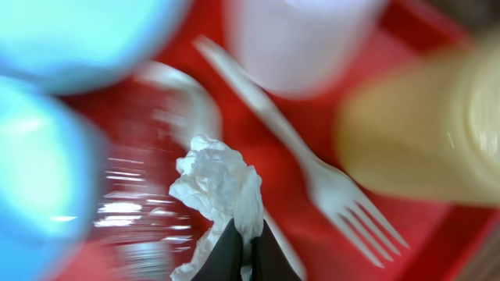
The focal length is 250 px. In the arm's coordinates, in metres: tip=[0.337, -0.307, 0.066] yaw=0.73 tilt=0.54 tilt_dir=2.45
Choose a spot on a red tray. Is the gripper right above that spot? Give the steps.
Red tray: pixel (441, 229)
Where the gripper would land: (258, 201)
Offset right in the image ≈ 0.111 m
Offset up in the image ≈ -0.014 m
Image right, in the arm's axes = (cos(yaw), sin(yaw)) = (cos(0.73), sin(0.73)) = (0.745, 0.667)
Image up, in the arm's axes = (-sin(yaw), cos(yaw)) = (-0.667, 0.745)
Move = offset right × image right + offset up × image up = 0.111 × (0.745, 0.667) + (-0.014) × (-0.667, 0.745) = (0.092, 0.064) m
New position = tip + move = (0.337, -0.307) + (0.092, 0.064) = (0.429, -0.243) m
Distance to move = √(0.092² + 0.064²) = 0.112 m
Lined up (within 0.02 m)? 0.112 ≥ 0.02, so no
